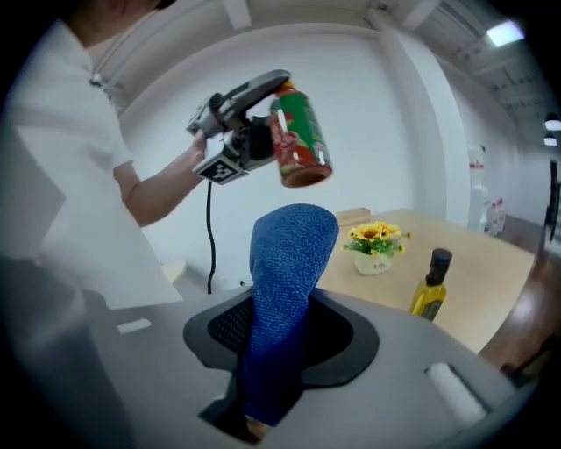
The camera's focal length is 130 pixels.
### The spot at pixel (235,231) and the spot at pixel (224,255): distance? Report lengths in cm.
Best guess: 26.4 centimetres.

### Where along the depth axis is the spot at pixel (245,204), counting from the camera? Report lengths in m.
Approximately 0.983 metres.

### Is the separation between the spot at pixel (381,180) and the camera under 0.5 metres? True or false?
false

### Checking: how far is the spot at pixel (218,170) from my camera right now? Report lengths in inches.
It's 6.7 inches away.

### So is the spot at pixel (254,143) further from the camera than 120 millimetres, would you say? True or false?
true

